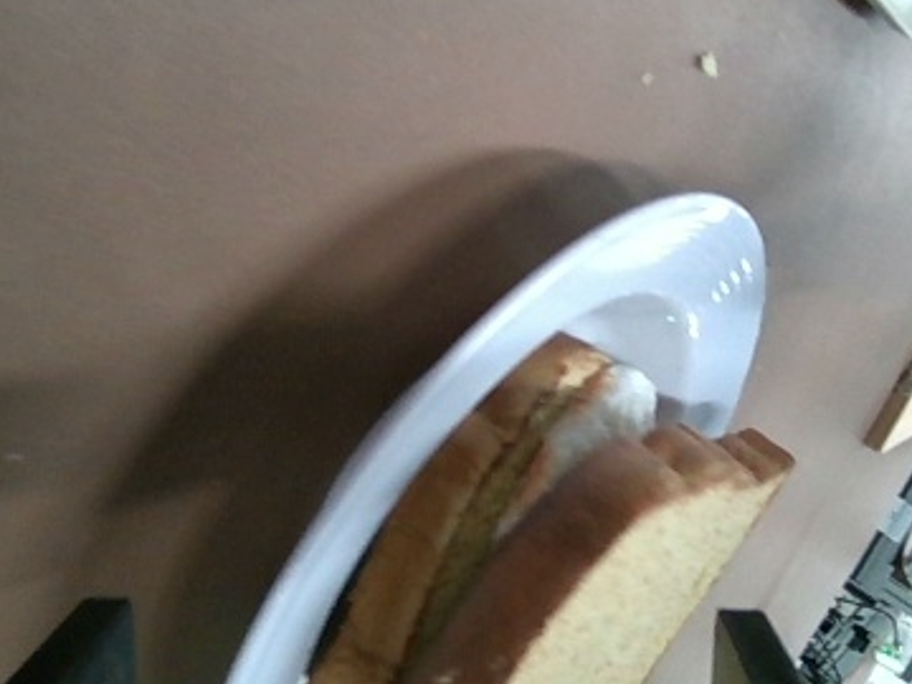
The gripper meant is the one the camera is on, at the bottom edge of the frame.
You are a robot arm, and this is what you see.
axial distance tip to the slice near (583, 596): 0.036 meters
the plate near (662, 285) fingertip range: 0.123 meters
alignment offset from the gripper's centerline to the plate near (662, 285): 0.056 meters right, 0.055 meters up
